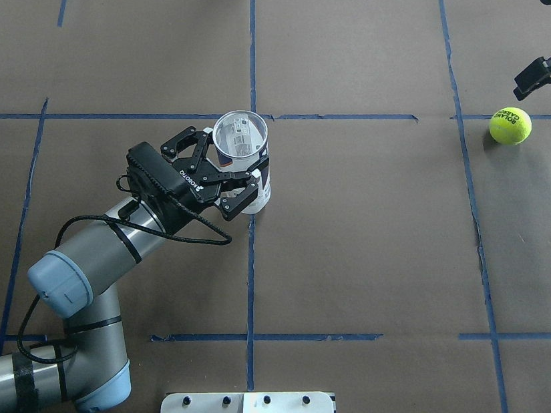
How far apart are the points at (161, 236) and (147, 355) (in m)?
0.274
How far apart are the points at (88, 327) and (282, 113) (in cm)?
50.5
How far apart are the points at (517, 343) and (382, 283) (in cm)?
23.2
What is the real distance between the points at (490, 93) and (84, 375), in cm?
85.8
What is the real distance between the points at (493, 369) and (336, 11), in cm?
73.1
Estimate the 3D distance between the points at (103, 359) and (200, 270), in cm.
22.7
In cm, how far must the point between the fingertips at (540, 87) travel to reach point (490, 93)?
13.9
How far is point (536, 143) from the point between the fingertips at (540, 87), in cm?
14.4
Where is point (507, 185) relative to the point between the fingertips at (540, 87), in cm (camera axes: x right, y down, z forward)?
-2.1, 16.7, 6.8
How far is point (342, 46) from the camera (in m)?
0.955
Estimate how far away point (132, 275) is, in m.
0.790
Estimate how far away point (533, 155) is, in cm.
86.8
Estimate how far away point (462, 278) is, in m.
0.790
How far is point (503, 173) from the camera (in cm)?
85.7
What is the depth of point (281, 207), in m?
0.833
